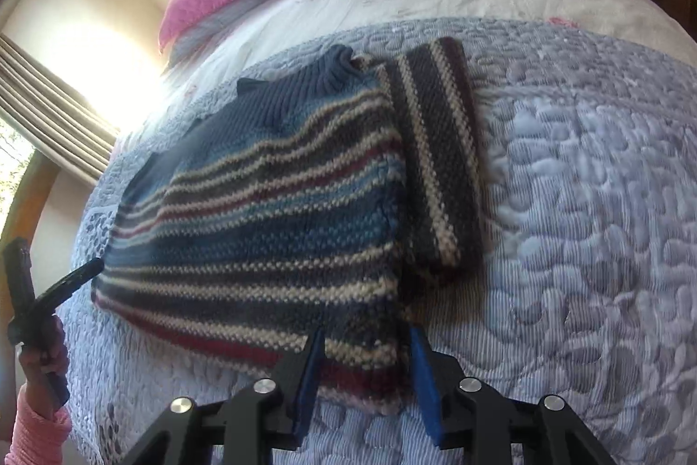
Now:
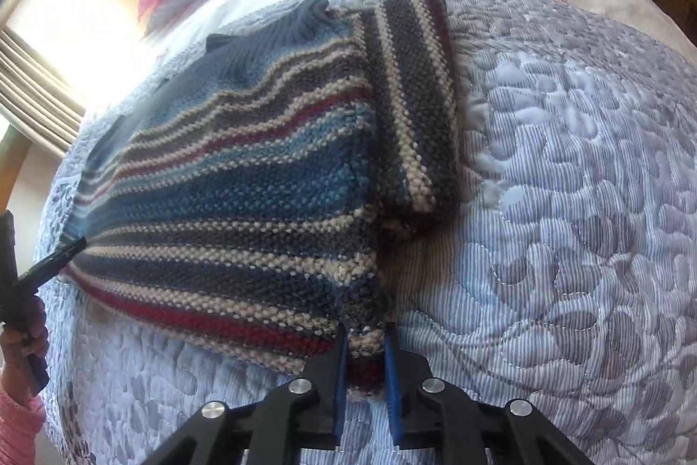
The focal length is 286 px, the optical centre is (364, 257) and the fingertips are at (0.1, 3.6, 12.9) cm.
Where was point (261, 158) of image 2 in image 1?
[303, 206]
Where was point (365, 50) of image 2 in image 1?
[393, 106]
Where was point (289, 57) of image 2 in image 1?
[323, 110]
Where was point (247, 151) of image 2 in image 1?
[290, 200]
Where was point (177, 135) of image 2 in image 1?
[220, 180]
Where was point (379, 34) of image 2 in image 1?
[405, 89]
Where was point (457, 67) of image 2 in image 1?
[478, 121]
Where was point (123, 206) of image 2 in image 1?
[171, 246]
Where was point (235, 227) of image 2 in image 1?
[278, 267]
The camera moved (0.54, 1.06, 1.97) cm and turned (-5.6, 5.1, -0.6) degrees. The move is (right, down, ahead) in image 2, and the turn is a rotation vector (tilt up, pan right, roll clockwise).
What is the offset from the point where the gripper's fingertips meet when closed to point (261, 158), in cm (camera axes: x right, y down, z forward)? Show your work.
Same point in image 1: (303, 206)
Lens distortion: too large to triangulate
Depth by eye ≈ 14.5 cm
Right of the camera ≈ -5.8 cm
Down from the camera ≈ -5.5 cm
From the fingertips = (right, down, depth) - fingertips = (-5.8, -5.5, 14.5) - (0.1, 3.6, 12.9) = (-5.9, -9.1, 1.6) cm
Between the fingers? no
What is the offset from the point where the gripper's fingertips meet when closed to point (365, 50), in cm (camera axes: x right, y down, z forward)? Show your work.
Same point in image 1: (393, 106)
Lens distortion: too large to triangulate
Depth by eye ≈ 14.2 cm
Right of the camera ≈ 0.1 cm
Down from the camera ≈ -12.7 cm
From the fingertips = (right, down, depth) - fingertips = (0.1, -12.7, 14.2) - (0.1, 3.6, 12.9) = (0.0, -16.3, 1.3) cm
Between the fingers? no
